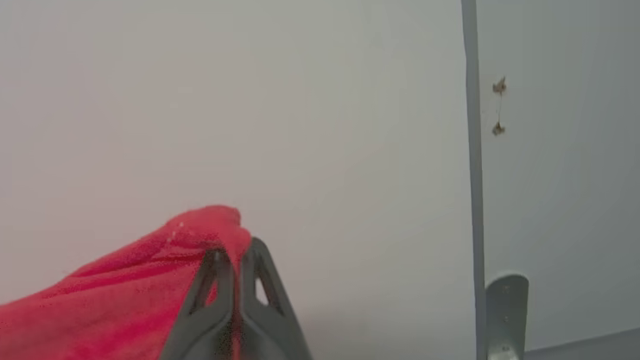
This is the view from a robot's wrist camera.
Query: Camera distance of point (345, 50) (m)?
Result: 0.361
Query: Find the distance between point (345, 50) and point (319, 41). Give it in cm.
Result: 2.3
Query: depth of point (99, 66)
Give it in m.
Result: 0.313
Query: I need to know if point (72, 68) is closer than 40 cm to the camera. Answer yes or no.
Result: yes
